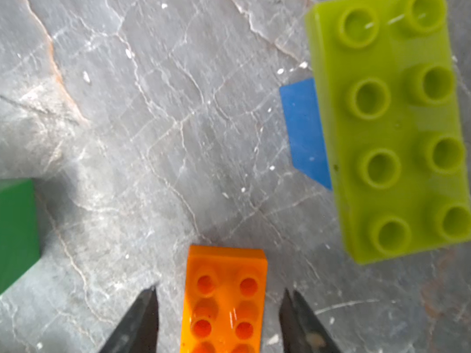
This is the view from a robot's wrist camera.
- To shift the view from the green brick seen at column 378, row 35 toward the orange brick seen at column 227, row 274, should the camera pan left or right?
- left
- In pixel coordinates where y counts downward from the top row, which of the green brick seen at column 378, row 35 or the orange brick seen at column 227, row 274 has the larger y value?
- the orange brick
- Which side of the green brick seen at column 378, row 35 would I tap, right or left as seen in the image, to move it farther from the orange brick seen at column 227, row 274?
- left
